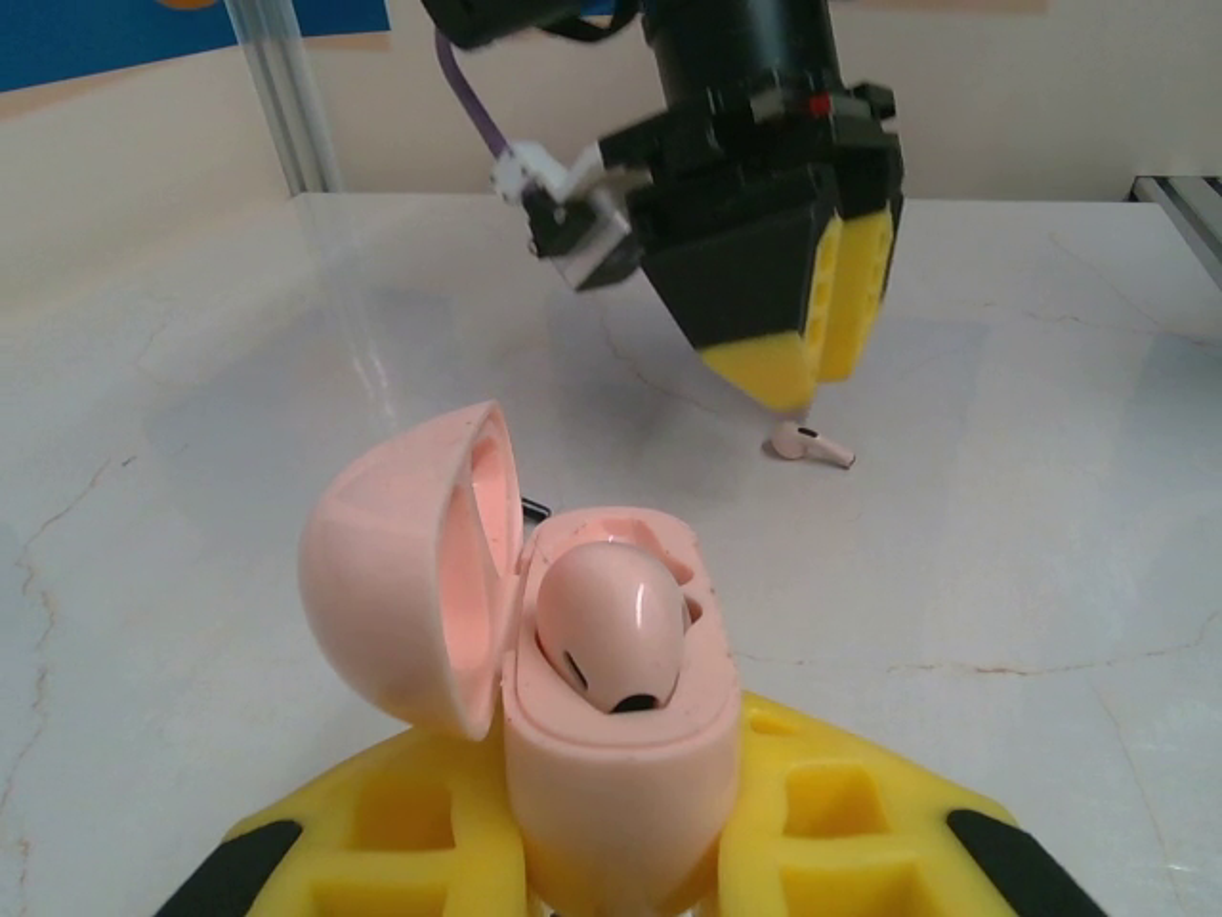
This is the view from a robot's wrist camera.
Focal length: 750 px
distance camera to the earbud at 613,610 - 63 millimetres
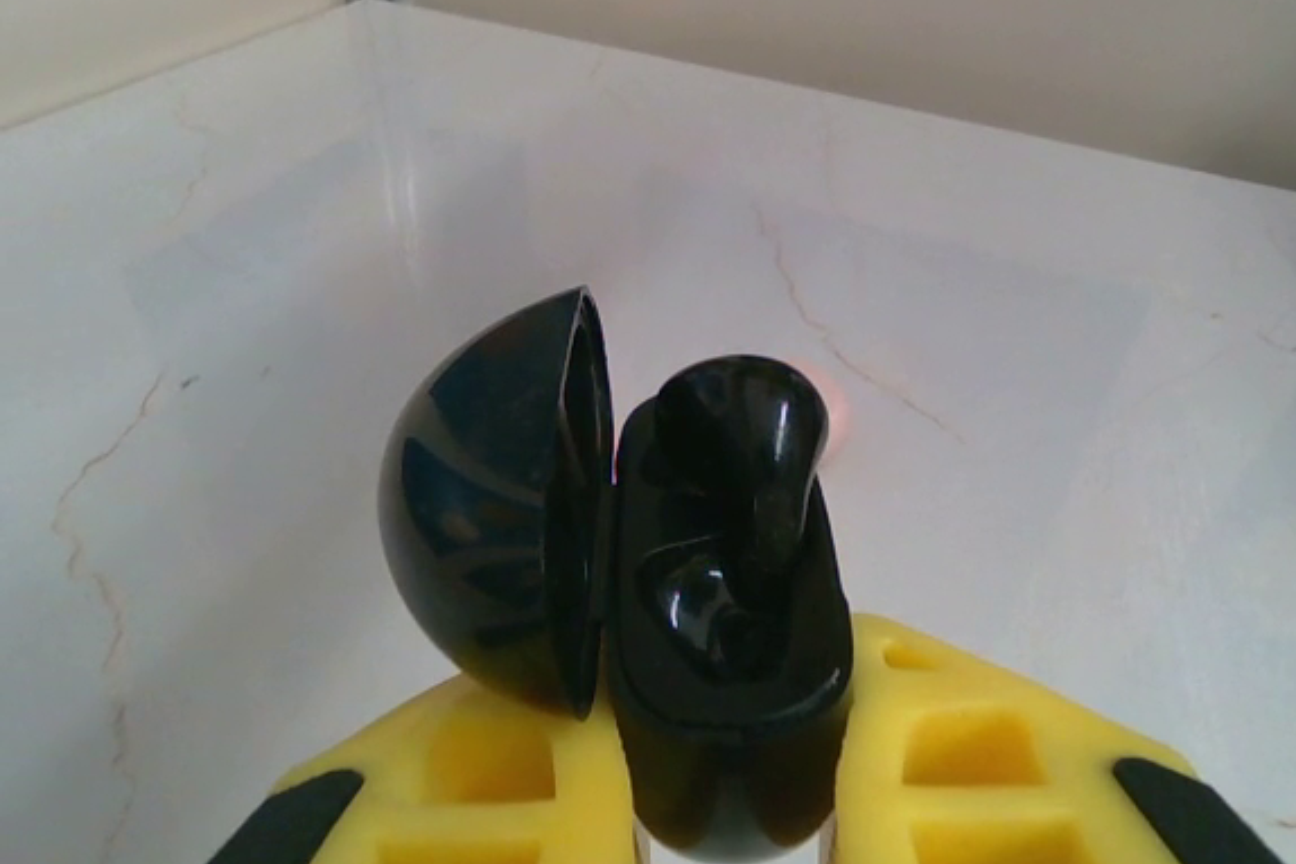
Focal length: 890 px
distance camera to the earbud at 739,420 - 78 millimetres
